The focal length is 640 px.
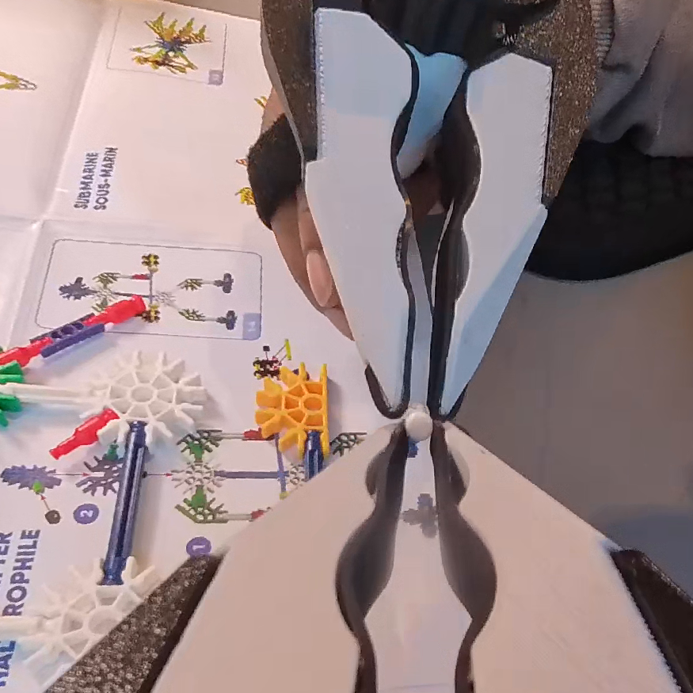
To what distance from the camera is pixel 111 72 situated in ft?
1.169

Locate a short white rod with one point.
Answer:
(417, 421)

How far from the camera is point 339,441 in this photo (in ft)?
0.714

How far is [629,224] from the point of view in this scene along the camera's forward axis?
0.297 meters

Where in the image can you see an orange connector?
(292, 409)

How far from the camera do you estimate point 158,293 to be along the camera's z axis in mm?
259

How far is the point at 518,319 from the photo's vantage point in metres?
0.270
